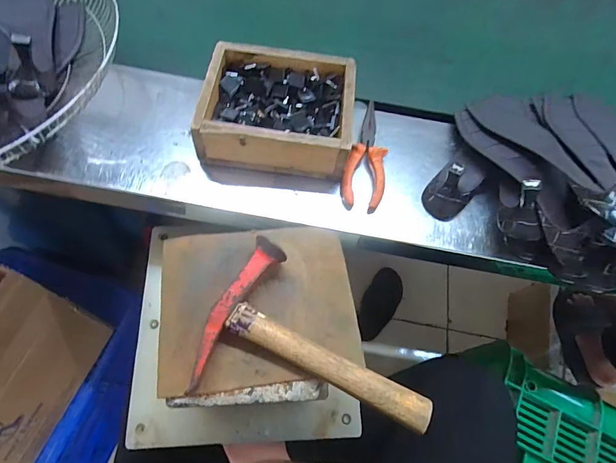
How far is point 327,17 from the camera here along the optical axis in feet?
2.444

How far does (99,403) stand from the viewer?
82.8 centimetres

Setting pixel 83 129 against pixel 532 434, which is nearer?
pixel 83 129

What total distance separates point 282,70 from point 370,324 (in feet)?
2.946

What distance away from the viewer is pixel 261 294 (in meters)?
0.358

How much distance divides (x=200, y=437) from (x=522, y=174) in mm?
483

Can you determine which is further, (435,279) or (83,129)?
(435,279)

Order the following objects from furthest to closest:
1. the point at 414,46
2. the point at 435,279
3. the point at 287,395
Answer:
the point at 435,279 → the point at 414,46 → the point at 287,395

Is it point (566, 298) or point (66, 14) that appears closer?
point (66, 14)

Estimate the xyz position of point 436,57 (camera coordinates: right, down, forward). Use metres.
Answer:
(0.231, -0.314, 0.681)

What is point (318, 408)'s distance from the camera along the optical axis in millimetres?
456

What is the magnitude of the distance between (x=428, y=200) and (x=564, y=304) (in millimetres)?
767

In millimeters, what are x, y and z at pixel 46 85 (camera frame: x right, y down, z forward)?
(-332, -185, 456)

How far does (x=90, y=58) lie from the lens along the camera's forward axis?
491 mm

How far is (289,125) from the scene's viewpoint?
453 millimetres

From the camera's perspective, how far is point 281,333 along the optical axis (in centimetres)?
32.3

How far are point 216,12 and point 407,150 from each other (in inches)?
18.54

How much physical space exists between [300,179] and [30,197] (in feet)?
2.425

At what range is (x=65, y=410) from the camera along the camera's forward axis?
29.27 inches

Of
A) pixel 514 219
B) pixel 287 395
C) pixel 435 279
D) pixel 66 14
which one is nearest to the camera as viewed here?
pixel 287 395

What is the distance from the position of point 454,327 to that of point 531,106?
0.854m

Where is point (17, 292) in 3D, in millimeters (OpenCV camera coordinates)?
(-425, 89, 518)

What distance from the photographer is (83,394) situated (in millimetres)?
770
